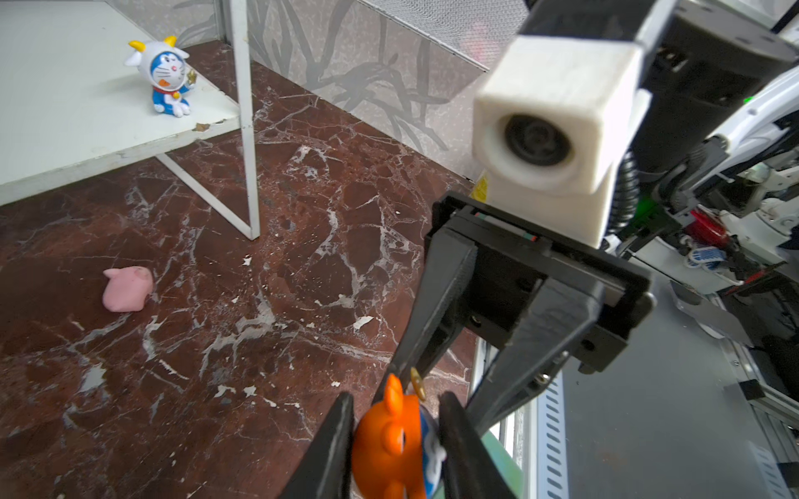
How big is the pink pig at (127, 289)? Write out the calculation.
Actual size ≈ 4.1 cm
Opposite edges: (127, 312), (129, 266)
Size in the image = √((129 − 127)² + (312 − 266)²) = 46 px
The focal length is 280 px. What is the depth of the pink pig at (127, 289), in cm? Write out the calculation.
Depth = focal length × actual size ÷ size in the image = 280 × 4.1 ÷ 46 = 25.0 cm
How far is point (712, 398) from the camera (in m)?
0.468
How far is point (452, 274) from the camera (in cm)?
12.2
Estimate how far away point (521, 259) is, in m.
0.118
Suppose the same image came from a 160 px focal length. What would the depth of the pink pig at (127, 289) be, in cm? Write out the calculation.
Depth = focal length × actual size ÷ size in the image = 160 × 4.1 ÷ 46 = 14.3 cm
